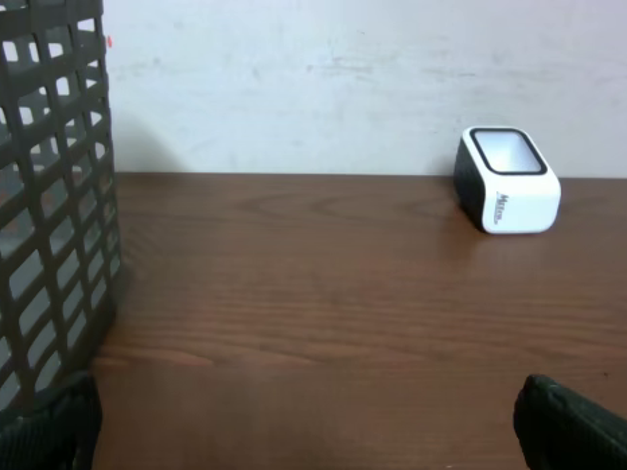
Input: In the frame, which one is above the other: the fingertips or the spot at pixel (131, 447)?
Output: The fingertips appear above the spot at pixel (131, 447) in the frame.
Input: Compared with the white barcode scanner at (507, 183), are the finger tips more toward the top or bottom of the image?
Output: The finger tips are nearer the bottom of the image than the white barcode scanner at (507, 183).
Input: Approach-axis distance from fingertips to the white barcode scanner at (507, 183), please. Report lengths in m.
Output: About 0.376 m.
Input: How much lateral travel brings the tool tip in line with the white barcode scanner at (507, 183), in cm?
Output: It comes to 21.5 cm right.
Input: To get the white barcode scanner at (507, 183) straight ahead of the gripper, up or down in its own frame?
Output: It's down in the gripper's frame.
